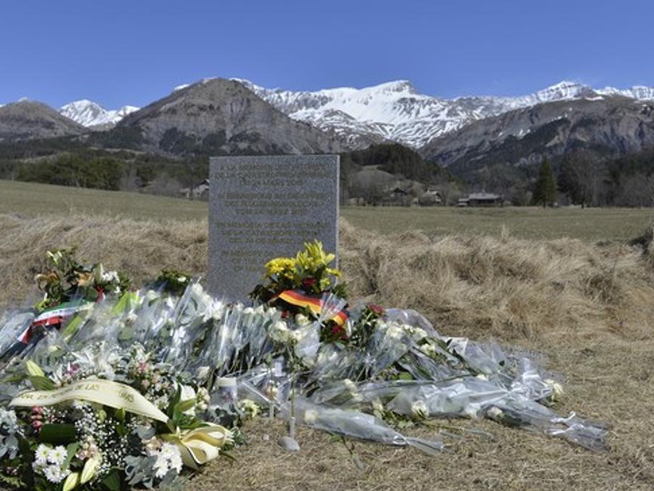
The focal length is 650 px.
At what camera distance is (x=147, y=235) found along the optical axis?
1144 cm

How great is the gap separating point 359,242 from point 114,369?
734cm

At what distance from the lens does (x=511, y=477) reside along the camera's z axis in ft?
11.4

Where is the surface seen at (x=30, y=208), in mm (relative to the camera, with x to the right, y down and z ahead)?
(-17273, -2155, 37231)

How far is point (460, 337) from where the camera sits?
6821 millimetres

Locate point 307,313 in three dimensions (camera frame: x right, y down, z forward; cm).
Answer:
(-16, 54, 519)

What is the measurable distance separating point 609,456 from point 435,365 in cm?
141

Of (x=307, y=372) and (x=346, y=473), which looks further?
(x=307, y=372)

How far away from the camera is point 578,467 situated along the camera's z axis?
11.8 ft

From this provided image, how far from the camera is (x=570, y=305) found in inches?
329

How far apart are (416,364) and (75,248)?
370cm

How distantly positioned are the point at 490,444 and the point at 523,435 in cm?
29

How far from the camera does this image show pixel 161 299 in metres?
5.24

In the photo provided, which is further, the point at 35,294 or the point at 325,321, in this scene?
the point at 35,294

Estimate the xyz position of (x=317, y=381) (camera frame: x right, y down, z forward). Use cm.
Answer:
(-7, 99, 468)

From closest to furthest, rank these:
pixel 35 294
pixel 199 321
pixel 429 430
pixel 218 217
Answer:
pixel 429 430 → pixel 199 321 → pixel 35 294 → pixel 218 217

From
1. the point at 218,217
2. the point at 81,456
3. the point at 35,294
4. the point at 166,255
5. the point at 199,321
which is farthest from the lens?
the point at 166,255

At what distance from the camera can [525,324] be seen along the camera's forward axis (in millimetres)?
7728

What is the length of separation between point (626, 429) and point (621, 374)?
5.19 feet

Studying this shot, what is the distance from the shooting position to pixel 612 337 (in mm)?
7482

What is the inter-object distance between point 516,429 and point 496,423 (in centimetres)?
13

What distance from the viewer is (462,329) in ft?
25.9

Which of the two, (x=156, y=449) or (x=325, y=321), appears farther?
(x=325, y=321)
